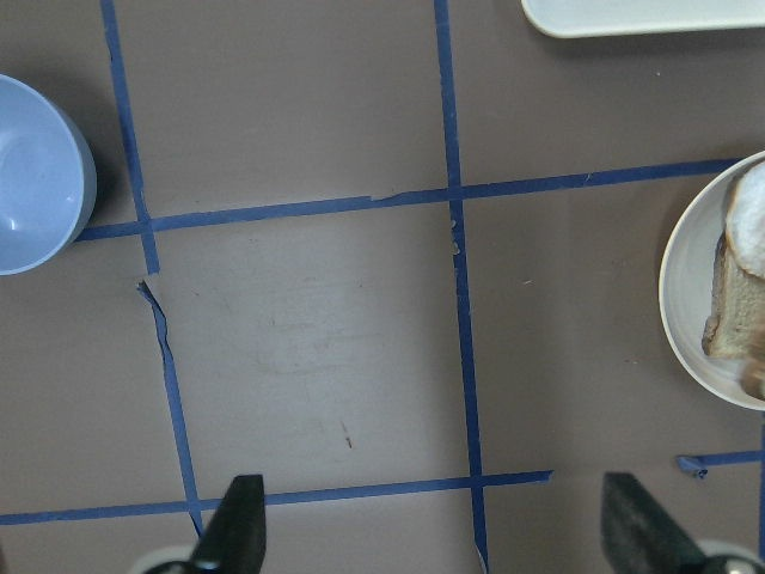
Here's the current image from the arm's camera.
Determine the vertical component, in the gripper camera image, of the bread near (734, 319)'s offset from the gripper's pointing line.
Up: 0.5 centimeters

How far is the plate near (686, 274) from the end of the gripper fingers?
Approx. 35.1 centimeters

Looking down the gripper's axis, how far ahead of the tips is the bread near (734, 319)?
Approx. 26.3 centimeters

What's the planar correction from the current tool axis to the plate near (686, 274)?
Right: 21.7 centimeters; up: 3.8 centimeters

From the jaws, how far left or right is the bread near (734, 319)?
Right: 25.0 centimeters

